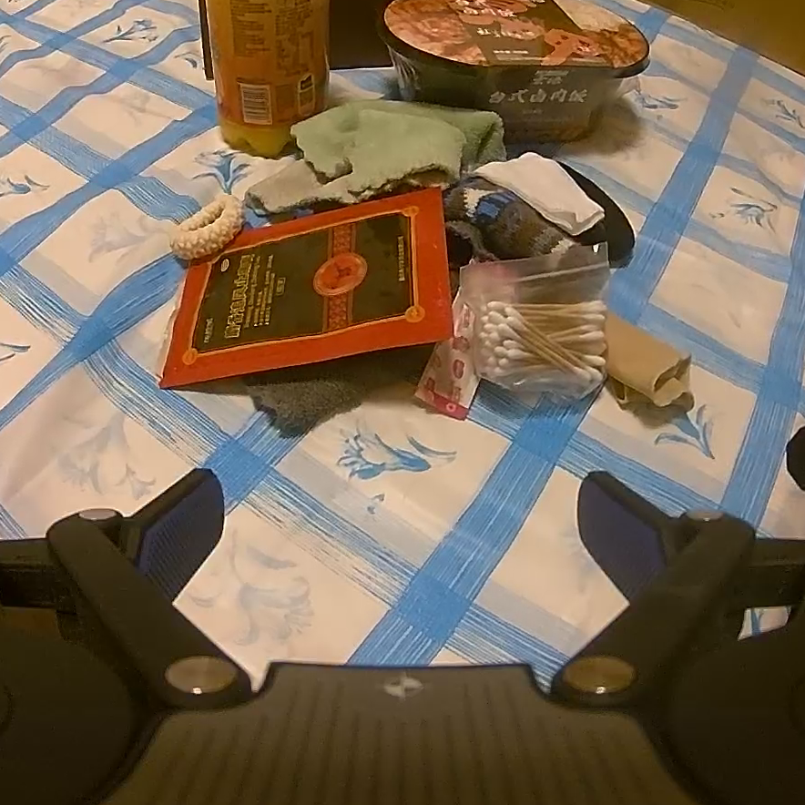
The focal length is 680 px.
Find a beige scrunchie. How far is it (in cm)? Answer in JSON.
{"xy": [206, 227], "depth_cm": 40.4}
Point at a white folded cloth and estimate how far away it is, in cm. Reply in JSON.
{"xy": [543, 190], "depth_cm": 42.3}
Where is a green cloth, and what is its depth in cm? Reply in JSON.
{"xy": [397, 140], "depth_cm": 40.3}
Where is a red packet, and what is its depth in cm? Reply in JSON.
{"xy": [320, 290], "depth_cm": 36.5}
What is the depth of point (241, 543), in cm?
30.4
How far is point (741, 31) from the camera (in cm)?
69.7
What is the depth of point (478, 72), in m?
0.440
